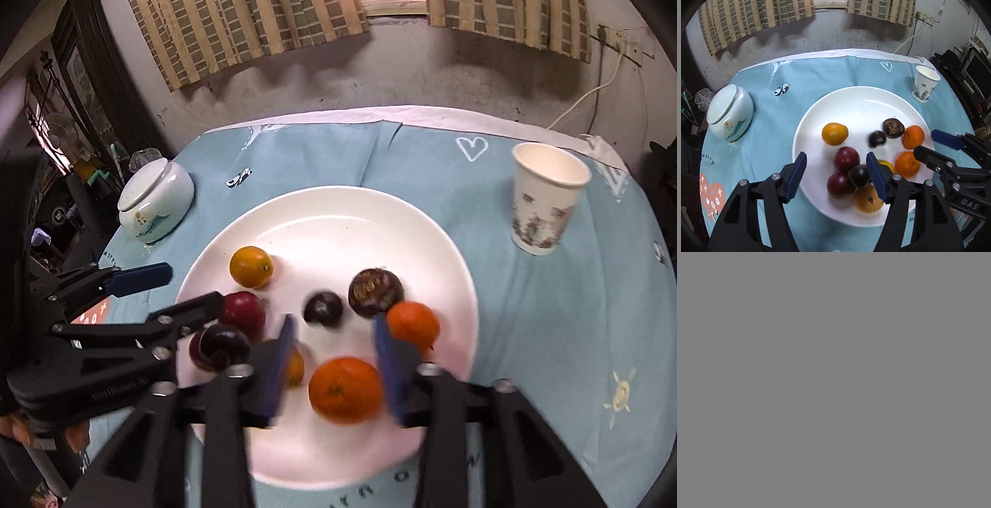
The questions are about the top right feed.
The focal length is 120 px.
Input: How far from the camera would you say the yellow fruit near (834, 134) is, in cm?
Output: 17.8 cm.
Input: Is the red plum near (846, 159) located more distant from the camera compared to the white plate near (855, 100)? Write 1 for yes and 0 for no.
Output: 0
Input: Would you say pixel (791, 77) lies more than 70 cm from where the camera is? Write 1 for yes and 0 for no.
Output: 0
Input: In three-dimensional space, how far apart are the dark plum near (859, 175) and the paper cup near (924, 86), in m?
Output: 0.256 m.
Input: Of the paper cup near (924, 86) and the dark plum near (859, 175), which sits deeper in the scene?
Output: The paper cup.
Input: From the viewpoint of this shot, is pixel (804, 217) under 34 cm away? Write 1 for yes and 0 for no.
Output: 1
